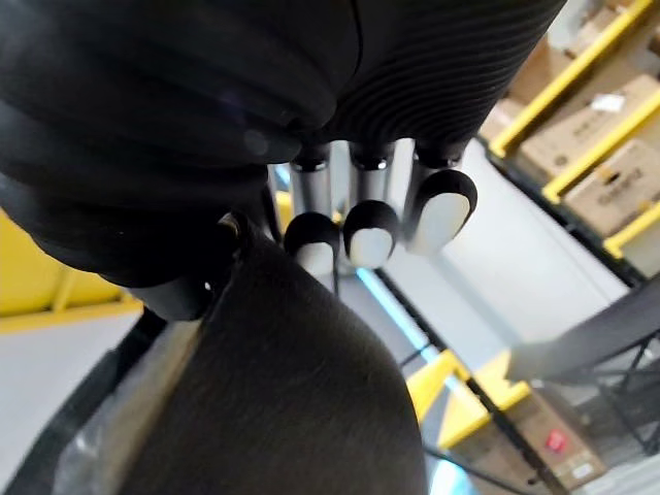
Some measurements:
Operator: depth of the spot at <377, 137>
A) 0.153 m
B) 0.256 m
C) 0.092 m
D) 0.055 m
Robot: C
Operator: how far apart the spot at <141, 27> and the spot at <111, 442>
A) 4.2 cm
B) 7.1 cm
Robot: B
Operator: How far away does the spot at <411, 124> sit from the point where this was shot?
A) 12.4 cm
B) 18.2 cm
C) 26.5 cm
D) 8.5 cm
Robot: D
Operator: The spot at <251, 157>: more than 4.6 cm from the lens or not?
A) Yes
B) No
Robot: A
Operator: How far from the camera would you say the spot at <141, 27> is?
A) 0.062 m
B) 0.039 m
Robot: B
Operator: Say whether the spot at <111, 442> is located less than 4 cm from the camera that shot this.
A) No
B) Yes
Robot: A
